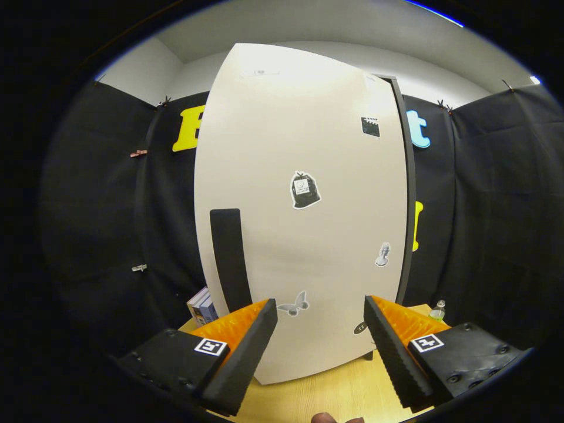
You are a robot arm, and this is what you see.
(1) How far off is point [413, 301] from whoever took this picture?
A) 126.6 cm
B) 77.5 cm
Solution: B
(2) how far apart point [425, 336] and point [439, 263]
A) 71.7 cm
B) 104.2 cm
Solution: B
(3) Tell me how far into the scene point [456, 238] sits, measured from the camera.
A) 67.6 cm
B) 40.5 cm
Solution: A
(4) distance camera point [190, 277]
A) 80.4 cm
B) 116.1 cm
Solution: A
